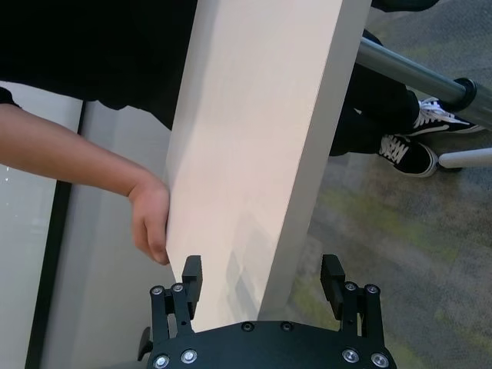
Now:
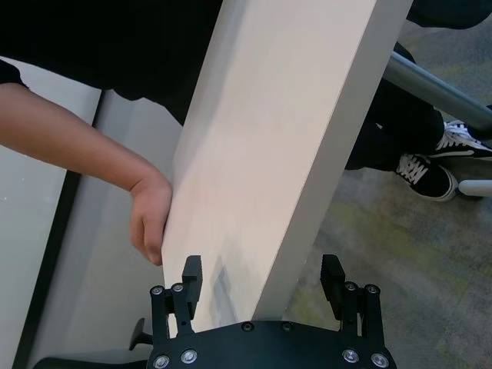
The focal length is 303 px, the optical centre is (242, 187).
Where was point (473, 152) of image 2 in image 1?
[448, 126]
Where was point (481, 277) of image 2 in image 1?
[468, 243]
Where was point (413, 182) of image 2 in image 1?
[396, 162]
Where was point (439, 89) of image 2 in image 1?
[409, 69]
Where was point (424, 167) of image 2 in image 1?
[405, 146]
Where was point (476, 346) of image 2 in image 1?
[470, 308]
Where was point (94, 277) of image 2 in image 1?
[94, 292]
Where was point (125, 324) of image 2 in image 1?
[131, 335]
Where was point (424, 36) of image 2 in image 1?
[392, 21]
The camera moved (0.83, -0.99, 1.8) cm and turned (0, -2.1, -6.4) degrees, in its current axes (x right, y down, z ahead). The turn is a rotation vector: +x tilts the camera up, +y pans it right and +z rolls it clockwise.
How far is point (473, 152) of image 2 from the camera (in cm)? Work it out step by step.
Match in image 1: (448, 126)
Lens distortion: small
With the camera's turn undone = (448, 126) rotated by (0, 2.1, 6.4) degrees = (470, 149)
Parallax in x = 470 - 473 = -3 px, too small to triangulate
Estimated depth ≈ 77.7 cm
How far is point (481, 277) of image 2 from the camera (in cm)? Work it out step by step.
Match in image 1: (468, 243)
Lens distortion: small
With the camera's turn undone = (468, 243) rotated by (0, 2.1, 6.4) degrees = (478, 271)
Parallax in y = 271 - 277 = -6 px, too small to triangulate
Estimated depth ≈ 73.4 cm
